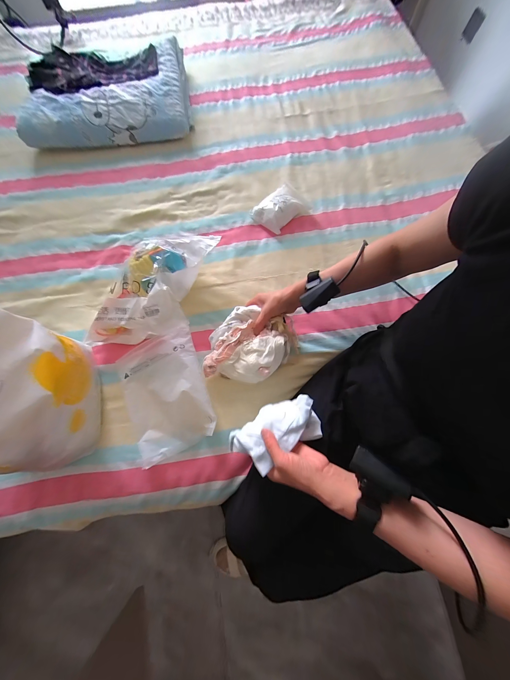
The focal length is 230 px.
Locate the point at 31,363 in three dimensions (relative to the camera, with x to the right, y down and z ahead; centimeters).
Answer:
(-32.3, 3.5, 33.1)

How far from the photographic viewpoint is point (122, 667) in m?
0.667

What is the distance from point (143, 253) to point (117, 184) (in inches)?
13.46

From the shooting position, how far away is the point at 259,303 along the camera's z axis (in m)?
0.504

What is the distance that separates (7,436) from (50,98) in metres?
0.987

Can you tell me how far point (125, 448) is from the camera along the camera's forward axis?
19.33 inches

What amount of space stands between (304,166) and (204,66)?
1.796 ft

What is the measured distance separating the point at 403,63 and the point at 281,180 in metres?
0.705

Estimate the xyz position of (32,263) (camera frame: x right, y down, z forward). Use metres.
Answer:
(-0.613, -0.210, 0.630)

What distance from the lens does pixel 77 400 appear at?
1.428ft

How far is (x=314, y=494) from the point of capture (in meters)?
0.310

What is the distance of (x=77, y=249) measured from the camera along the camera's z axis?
2.123 feet

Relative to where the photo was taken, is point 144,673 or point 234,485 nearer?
point 234,485

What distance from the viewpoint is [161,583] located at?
2.539 ft

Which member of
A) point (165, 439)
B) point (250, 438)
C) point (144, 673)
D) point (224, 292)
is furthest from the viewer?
point (144, 673)

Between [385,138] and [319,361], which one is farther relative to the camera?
[385,138]

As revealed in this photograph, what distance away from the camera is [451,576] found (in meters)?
0.242

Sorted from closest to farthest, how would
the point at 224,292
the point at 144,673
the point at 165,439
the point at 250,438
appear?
1. the point at 250,438
2. the point at 165,439
3. the point at 224,292
4. the point at 144,673

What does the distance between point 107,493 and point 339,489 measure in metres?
0.463

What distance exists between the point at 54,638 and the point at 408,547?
117.4 centimetres

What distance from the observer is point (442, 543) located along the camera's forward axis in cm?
25.5

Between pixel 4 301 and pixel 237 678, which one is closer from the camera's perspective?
pixel 4 301

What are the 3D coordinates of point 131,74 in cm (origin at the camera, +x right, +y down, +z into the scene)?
(-40.3, -86.5, 74.5)
